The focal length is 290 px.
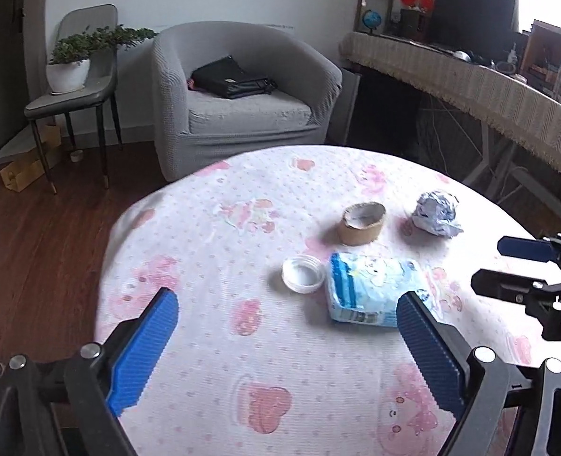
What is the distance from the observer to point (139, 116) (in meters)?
1.390

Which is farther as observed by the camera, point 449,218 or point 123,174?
point 123,174

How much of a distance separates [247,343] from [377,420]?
93 mm

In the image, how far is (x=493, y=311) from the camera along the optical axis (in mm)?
198

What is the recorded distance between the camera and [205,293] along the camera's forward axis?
0.195 metres

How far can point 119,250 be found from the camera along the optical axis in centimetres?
21.2

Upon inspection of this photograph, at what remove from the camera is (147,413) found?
0.406ft

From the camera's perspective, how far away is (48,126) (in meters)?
1.181

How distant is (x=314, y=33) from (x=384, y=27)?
44.7 cm

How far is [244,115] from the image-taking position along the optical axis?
955 mm

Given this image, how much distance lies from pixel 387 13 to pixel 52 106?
1.833 metres

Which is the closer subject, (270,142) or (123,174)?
(270,142)

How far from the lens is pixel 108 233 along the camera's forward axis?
925 mm

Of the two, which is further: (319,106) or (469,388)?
(319,106)

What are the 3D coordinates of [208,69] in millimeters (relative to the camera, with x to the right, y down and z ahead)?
(-331, -715, 1148)

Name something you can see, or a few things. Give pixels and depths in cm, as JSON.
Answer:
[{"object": "white plastic lid", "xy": [303, 273], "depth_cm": 21.9}]

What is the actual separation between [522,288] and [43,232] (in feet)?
4.335

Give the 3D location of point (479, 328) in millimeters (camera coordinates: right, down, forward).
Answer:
(161, 85, 185)
